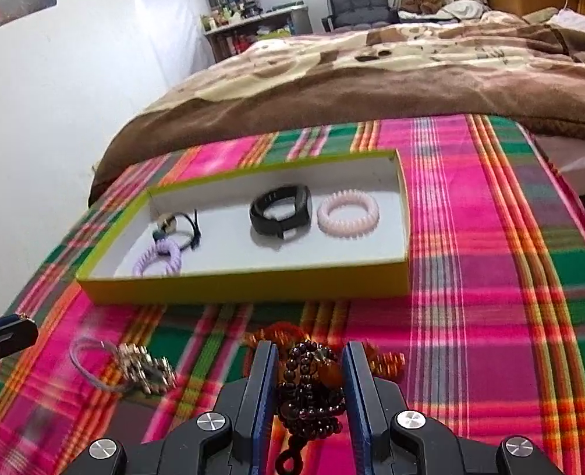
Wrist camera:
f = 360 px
(1) distance camera the spot at pixel (188, 344)
(Unit: inches) Return JSON.
Solution: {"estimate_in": 9.1}
(2) Determine whether the spot at pixel (485, 402) is located at a distance greater than 10 inches from the camera. Return JSON.
Solution: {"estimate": false}
(3) In this picture, how far from the camera is the spot at pixel (237, 192) in inches? Return JSON.
Solution: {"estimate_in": 14.4}
(4) Of the spot at pixel (187, 334) and the spot at pixel (56, 94), which sits deeper in the scene? Return JSON.
Solution: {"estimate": "spot at pixel (56, 94)"}
(5) Depth to the spot at pixel (557, 229), please. (Unit: inches) Return JSON.
Solution: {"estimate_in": 8.7}
